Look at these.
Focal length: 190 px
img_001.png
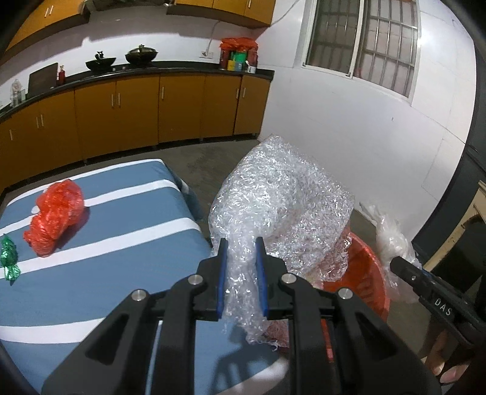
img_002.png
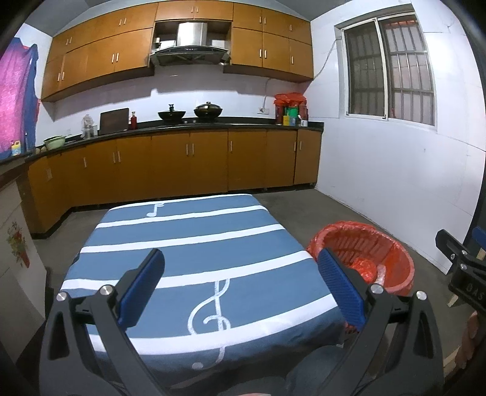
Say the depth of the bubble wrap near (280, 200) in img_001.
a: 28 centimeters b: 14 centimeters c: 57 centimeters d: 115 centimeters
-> b
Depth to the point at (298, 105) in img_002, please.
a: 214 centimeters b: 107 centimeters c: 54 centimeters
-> a
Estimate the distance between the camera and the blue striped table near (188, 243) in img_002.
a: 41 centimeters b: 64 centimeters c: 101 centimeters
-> a
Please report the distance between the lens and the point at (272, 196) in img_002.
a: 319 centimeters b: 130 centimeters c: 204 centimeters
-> c
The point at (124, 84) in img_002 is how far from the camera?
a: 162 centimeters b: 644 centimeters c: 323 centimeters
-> a
